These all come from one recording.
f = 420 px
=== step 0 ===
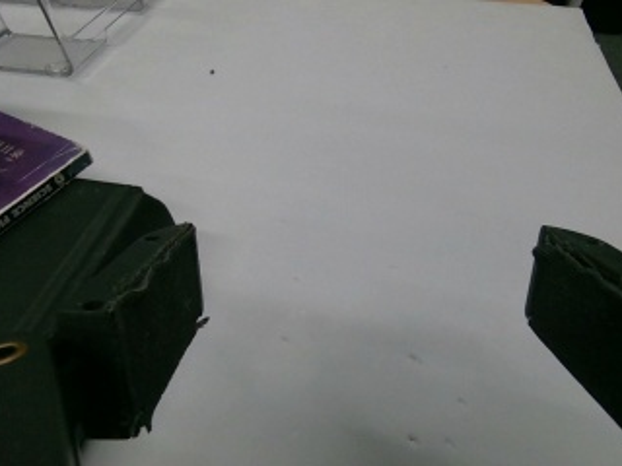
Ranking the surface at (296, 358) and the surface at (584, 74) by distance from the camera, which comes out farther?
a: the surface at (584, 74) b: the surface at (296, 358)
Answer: a
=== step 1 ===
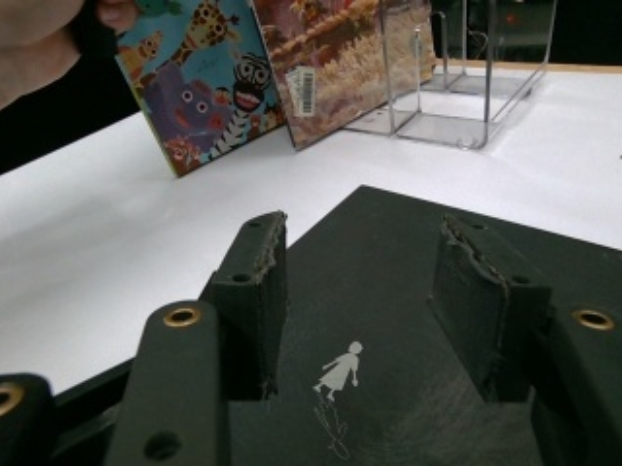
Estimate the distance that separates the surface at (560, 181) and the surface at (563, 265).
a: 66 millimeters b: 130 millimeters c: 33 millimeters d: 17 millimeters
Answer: b
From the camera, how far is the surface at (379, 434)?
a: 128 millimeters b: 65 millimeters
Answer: a
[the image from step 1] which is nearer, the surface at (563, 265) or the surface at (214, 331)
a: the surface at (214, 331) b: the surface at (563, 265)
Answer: a
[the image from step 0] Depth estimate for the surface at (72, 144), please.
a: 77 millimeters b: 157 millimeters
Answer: b
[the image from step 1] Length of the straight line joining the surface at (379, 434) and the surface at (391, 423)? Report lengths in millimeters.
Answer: 5 millimeters
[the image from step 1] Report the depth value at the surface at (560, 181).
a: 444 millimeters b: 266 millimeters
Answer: b
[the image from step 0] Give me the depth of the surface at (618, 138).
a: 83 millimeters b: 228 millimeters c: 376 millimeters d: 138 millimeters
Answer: b
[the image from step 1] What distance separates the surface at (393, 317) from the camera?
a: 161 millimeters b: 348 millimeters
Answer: a
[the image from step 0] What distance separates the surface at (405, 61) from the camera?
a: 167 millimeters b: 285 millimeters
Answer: b
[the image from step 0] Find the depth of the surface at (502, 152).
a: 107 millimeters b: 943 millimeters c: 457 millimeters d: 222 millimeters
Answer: d
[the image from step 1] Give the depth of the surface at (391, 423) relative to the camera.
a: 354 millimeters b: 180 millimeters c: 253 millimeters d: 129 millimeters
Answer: d
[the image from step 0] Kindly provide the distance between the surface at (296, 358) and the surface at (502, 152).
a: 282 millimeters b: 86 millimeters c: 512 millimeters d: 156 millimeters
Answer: d
